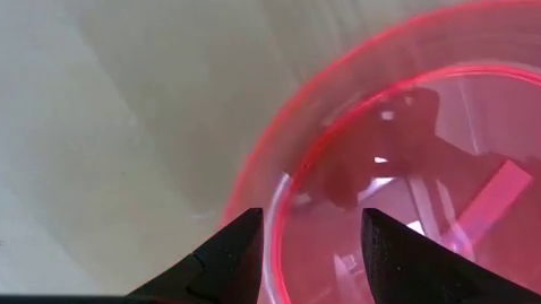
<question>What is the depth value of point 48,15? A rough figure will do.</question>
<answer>10 cm</answer>
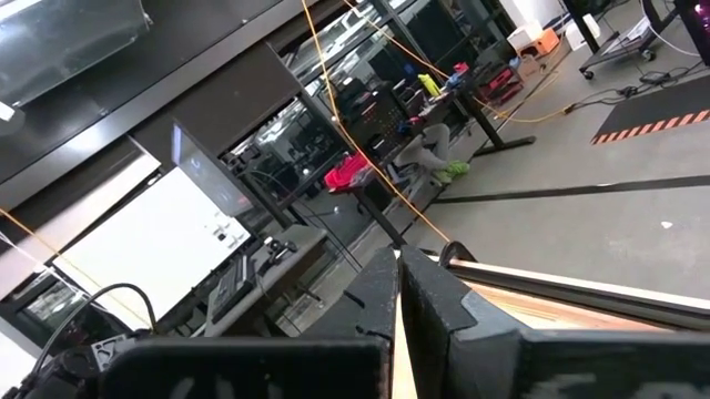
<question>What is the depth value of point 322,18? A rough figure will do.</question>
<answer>388 cm</answer>
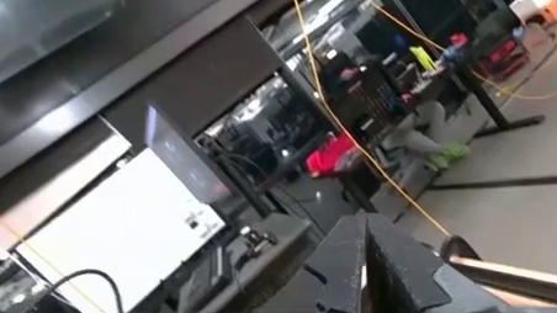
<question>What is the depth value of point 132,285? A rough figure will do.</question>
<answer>329 cm</answer>
